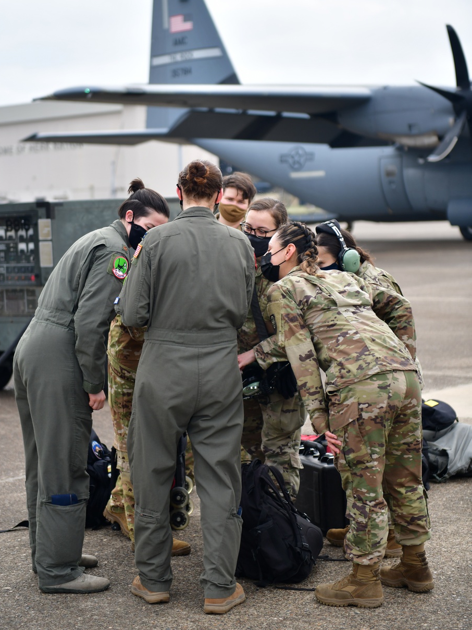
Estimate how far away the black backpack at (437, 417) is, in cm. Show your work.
Edge pixels: (421, 417), (457, 417)
Physical span: about 23.1 cm
Span in pixels = 457 - 421 = 36 px
Focal length: about 730 px
Distance from the camera = focal length * physical span / span in pixels = 730 * 23.1 / 36 = 468.4 cm
